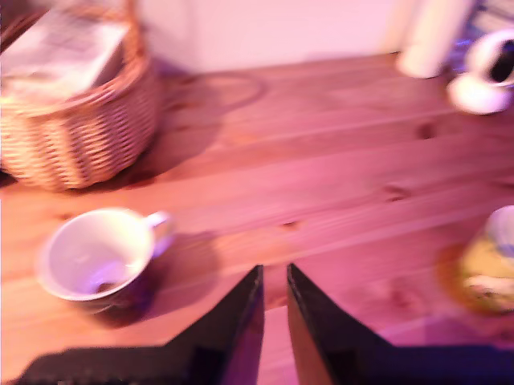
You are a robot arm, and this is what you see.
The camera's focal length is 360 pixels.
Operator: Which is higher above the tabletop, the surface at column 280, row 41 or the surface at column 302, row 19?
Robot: It's the surface at column 302, row 19.
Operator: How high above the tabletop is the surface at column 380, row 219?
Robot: Its height is 0 mm.
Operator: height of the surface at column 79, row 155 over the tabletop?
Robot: Its height is 68 mm.
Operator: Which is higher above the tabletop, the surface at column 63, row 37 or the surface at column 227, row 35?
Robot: The surface at column 63, row 37 is higher.
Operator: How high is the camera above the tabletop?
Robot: The camera is at 339 mm.
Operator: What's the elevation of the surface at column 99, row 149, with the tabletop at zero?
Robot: Its height is 69 mm.
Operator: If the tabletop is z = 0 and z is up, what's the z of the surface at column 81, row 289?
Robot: Its height is 19 mm.
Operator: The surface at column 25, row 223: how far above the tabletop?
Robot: Its height is 0 mm.
